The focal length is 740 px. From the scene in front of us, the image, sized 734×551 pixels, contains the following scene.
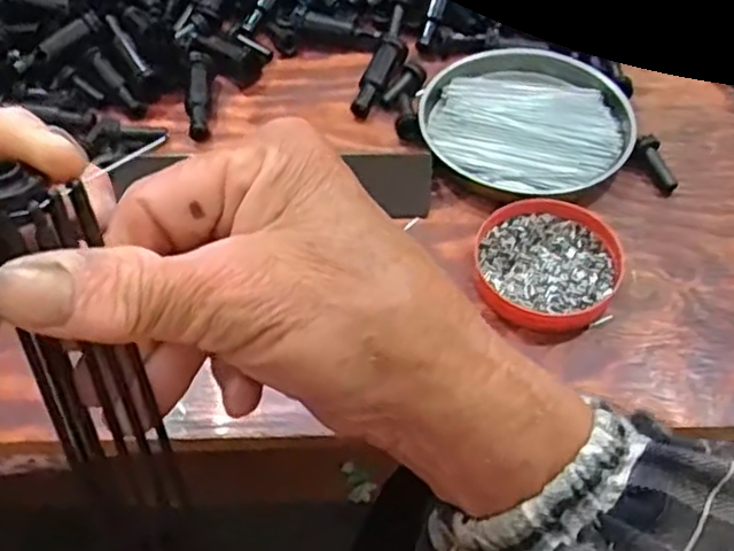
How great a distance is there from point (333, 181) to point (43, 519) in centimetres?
114.9

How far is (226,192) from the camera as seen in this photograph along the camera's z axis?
0.644 ft

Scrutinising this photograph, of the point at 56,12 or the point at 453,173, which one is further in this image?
the point at 56,12

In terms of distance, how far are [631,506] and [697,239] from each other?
0.297 metres

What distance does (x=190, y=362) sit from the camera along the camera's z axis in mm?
225

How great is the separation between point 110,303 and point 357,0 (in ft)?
1.459

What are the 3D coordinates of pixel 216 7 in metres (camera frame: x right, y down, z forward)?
(-0.113, -0.200, 0.557)

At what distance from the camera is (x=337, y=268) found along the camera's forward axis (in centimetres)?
18.1

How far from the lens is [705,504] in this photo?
19.1 cm

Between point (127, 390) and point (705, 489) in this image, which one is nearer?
point (705, 489)

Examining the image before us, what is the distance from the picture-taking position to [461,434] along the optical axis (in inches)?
7.44

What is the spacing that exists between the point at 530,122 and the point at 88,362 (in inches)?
14.58

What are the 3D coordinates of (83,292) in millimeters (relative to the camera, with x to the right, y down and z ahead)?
(-67, 4, 177)

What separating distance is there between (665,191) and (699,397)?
14.5 centimetres

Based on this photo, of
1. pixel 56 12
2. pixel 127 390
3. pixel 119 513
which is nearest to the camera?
pixel 127 390

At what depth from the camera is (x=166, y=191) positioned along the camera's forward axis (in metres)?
0.199

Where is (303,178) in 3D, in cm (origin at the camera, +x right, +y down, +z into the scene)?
(-1.6, -2.5, 19.2)

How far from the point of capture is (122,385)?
8.36 inches

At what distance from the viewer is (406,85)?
1.679 ft

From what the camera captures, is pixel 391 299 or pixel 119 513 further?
pixel 119 513

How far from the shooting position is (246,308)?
0.175 metres

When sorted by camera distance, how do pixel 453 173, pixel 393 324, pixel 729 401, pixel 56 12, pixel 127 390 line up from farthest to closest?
pixel 56 12
pixel 453 173
pixel 729 401
pixel 127 390
pixel 393 324

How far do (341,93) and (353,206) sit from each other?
0.351 metres
